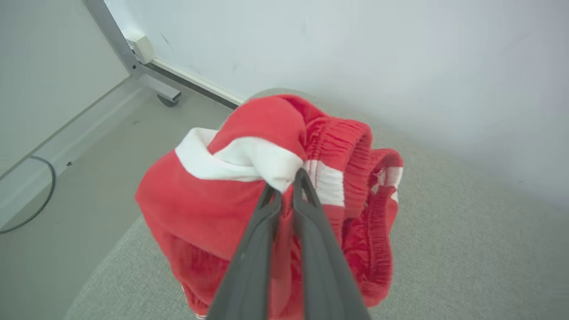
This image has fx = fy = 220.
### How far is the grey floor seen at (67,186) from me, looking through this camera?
56.9 centimeters

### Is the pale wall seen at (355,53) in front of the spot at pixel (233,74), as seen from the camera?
Yes

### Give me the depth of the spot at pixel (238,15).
44.0 centimeters

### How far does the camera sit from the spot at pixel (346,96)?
48.4 centimeters

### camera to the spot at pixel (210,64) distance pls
58.4 centimeters

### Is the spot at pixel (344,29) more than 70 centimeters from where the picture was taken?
No

